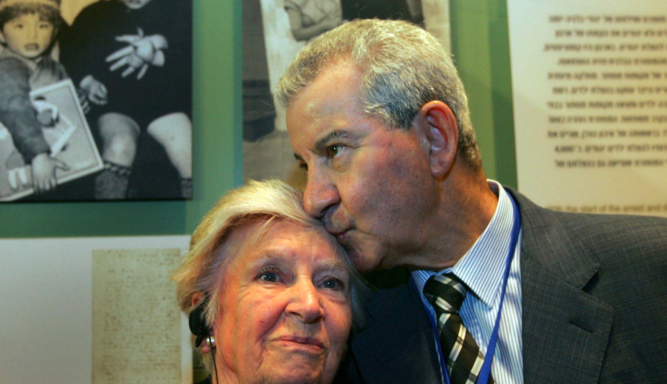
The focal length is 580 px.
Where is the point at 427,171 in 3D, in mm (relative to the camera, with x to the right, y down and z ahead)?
(248, -55, 1529)

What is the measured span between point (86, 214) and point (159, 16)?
773 millimetres

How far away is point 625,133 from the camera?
7.32 feet

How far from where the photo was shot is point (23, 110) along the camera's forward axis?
7.02 ft

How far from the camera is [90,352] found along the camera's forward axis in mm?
2110

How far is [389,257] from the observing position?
62.0 inches

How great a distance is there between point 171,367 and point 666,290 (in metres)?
1.61

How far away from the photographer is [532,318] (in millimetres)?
1498

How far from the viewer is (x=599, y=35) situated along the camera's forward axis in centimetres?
225

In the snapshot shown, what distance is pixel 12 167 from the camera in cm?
212

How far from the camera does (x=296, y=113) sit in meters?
1.55

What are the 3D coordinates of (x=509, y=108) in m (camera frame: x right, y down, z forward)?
(0.69, -0.33, 2.26)

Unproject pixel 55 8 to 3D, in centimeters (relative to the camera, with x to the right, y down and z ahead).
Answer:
(-102, -68, 216)

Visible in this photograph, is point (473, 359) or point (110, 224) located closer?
point (473, 359)

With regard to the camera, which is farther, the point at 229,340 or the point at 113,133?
the point at 113,133

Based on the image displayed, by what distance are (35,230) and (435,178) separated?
148 cm

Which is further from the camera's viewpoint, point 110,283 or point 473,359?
point 110,283

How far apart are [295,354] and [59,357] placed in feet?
3.77

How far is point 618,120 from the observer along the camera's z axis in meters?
2.23

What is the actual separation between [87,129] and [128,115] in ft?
0.50

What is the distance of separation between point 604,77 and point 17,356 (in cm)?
238
